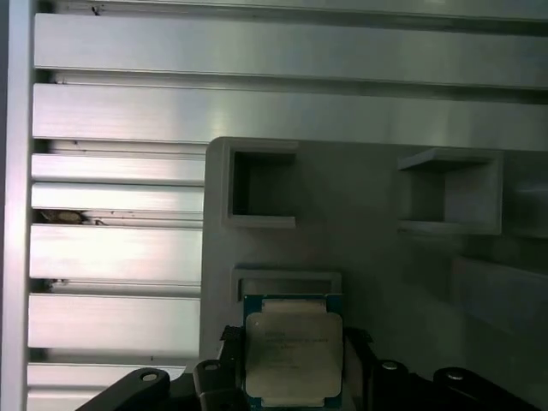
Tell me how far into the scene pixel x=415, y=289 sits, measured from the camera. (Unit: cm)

Roughly 19 cm.

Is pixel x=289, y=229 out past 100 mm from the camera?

Yes.

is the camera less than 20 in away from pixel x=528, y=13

Yes.

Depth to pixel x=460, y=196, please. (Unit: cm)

Roughly 17 cm.

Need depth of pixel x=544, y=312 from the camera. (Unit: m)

Roughly 0.13 m.

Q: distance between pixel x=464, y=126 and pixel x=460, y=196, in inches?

Roughly 2 in.

